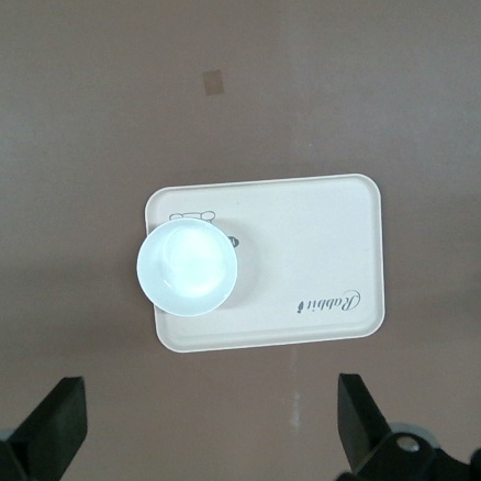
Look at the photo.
Figure out whether the tray near (306, 234) lies left or right of the hand. Right
wrist camera: gripper needs up or down to point at the tray near (306, 234)? Up
